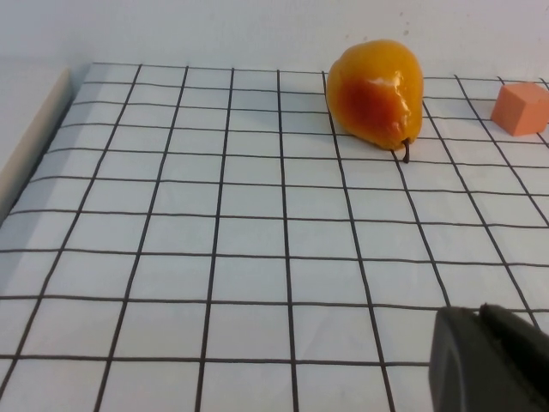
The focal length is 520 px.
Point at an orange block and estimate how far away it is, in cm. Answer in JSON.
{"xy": [521, 107], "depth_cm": 48.2}
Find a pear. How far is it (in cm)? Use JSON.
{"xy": [377, 93], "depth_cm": 42.7}
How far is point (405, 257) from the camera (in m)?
0.360
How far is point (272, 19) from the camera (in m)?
0.544
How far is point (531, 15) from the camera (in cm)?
55.3
